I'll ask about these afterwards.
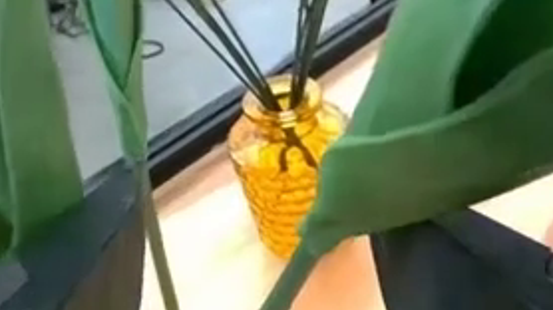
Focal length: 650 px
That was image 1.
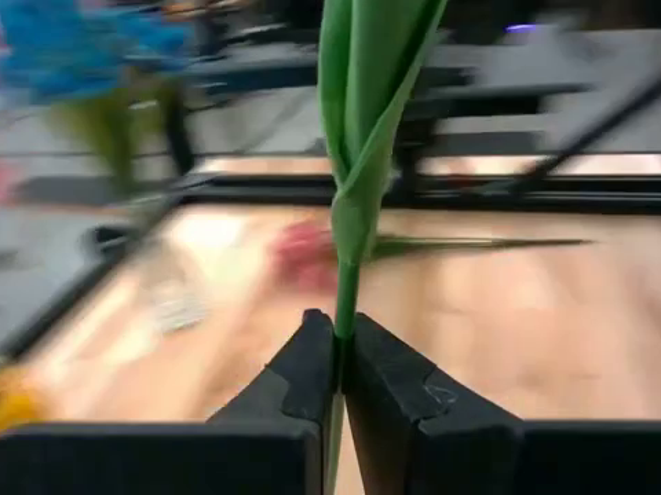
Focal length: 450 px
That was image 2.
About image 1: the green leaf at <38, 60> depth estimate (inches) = 3
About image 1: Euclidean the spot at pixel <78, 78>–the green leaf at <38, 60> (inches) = 93
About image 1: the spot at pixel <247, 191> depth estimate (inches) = 15
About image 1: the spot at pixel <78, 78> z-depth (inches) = 92
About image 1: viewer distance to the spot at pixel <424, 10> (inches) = 3
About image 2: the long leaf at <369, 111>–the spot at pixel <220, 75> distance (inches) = 39
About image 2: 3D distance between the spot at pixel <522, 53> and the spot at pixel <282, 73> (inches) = 22
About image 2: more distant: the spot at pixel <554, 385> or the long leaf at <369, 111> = spot at pixel <554, 385>
